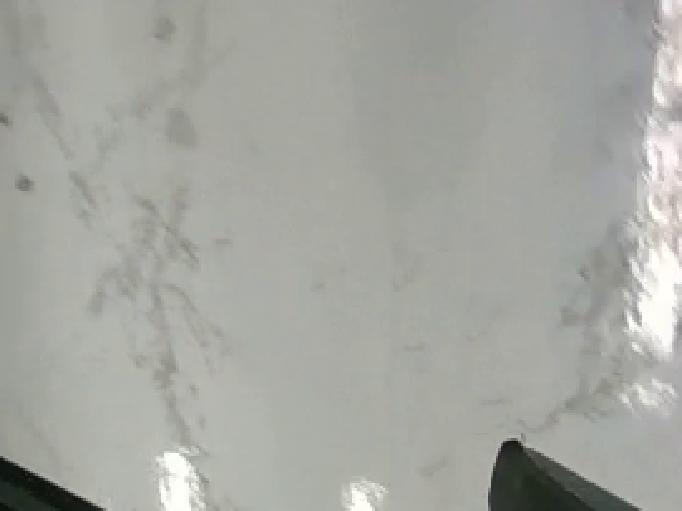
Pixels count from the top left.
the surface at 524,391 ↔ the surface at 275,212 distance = 9 cm.
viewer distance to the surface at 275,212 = 29 cm.
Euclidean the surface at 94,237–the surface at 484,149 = 16 cm.
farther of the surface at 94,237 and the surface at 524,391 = The surface at 94,237.
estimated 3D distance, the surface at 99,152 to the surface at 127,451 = 12 cm.
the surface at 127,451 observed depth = 38 cm.
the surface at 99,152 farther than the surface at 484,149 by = 9 cm.
